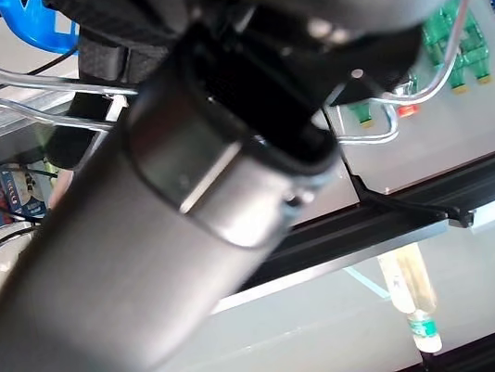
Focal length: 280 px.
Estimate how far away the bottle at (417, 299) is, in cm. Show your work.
True size ≈ 6.0 cm
Endpoints: (396, 307), (434, 294)
Size in pixels = sqrt((434 - 396)^2 + (307 - 294)^2) = 40 px
Distance from the camera = focal length * true size / size in pixels = 280 * 6.0 / 40 = 42.0 cm
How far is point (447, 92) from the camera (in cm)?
62.3
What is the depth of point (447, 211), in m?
0.407
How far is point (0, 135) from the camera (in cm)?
46.5
